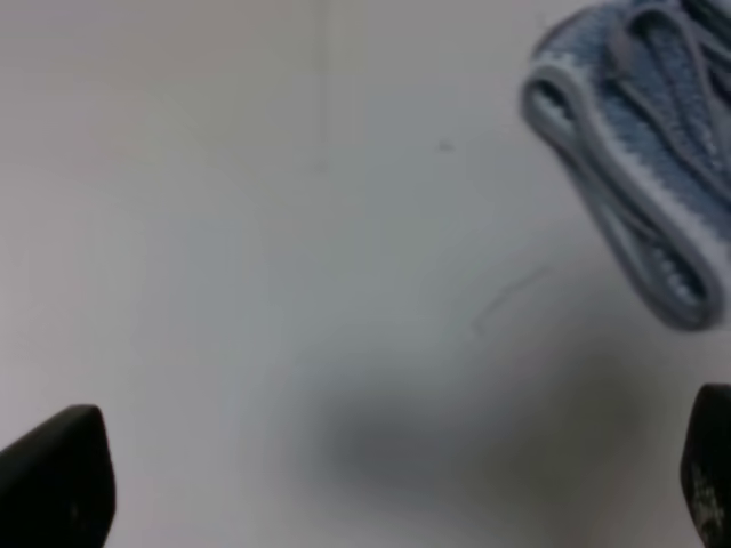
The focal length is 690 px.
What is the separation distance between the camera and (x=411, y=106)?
338 mm

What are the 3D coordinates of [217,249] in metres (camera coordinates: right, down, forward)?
(-0.064, -0.009, 0.304)

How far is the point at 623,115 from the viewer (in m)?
0.328

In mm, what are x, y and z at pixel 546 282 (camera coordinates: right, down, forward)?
(89, 6, 340)

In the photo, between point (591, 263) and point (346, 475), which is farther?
point (591, 263)

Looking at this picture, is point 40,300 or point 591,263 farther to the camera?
point 591,263

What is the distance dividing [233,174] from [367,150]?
0.064m

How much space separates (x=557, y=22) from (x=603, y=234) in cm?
11.3

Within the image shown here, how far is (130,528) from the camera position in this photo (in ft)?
0.905

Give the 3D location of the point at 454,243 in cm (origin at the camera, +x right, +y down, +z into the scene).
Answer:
(4.3, -1.3, 32.9)

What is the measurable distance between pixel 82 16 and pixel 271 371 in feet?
0.578

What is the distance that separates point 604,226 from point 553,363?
7.5 cm

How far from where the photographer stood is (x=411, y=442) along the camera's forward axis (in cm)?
30.4

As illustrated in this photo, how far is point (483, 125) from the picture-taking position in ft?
1.134

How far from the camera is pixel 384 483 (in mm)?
298

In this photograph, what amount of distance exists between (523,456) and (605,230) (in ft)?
0.393

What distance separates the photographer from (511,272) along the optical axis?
0.336 meters

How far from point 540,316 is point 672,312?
6.2 centimetres

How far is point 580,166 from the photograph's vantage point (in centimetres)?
33.7

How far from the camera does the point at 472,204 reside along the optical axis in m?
0.336
